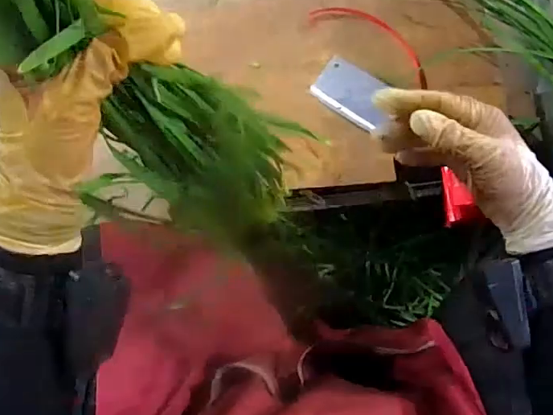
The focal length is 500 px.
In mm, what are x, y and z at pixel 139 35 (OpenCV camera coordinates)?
(-69, -86, 232)

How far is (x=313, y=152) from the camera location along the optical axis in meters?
0.647

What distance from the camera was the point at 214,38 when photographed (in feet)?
2.404

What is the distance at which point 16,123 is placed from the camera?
0.231 m

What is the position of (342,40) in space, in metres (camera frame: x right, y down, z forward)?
(0.095, -0.233, 0.668)

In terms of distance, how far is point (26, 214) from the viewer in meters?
0.247

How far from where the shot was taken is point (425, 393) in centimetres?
38.1

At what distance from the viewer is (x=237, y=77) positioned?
2.300ft

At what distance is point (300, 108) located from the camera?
0.669m

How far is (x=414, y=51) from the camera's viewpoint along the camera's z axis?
650mm

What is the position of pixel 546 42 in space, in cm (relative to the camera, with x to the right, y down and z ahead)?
(31.5, -17.8, 48.6)

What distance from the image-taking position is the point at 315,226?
0.746 meters
